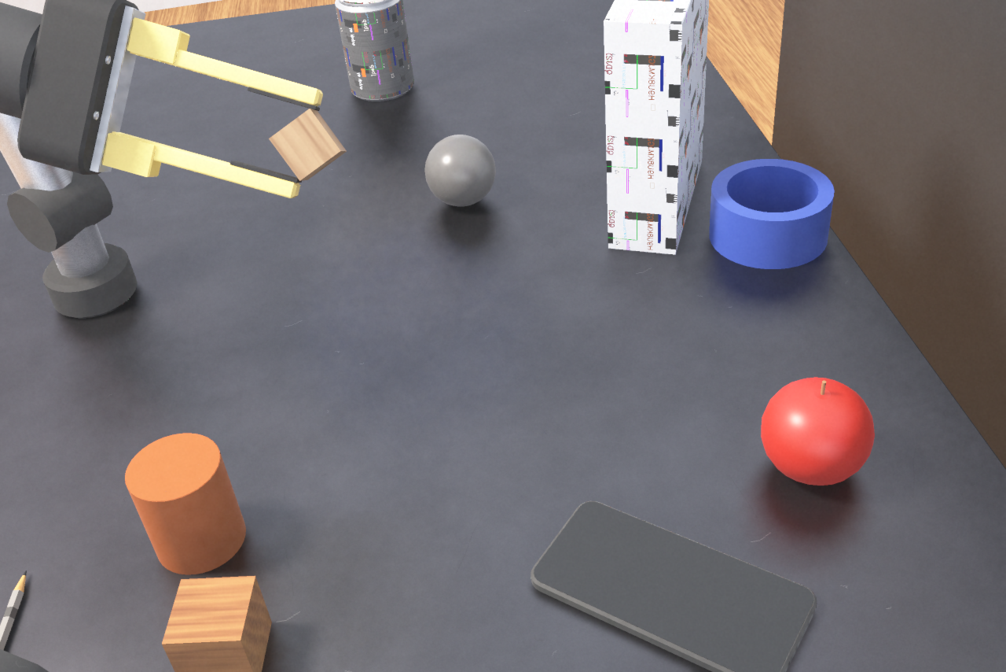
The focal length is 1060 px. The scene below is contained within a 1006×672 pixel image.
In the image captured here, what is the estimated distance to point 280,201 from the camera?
1.042 m

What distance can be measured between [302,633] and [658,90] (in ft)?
1.579

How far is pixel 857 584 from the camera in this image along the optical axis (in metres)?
0.636

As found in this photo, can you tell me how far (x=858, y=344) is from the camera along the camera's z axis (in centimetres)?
80.7

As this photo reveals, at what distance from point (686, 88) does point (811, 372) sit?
0.824 ft

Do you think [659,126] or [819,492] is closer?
[819,492]

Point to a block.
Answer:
[218, 625]

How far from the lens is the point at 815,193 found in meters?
0.905

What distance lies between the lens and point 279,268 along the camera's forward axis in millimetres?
950

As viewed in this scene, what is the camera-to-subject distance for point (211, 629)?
59.4 centimetres

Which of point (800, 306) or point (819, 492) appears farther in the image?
point (800, 306)

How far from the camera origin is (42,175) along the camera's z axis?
2.772 ft

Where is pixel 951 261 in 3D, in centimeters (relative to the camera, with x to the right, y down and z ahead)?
(49.9, -8.3, 117.5)

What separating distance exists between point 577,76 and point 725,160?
25.1 centimetres

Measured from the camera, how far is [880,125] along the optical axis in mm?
1298

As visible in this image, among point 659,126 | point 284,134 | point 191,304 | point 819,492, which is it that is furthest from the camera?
point 191,304

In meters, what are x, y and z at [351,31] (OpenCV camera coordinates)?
(-0.164, -0.330, 1.147)

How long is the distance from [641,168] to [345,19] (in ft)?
1.449

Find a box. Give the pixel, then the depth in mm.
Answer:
(653, 119), 842 mm
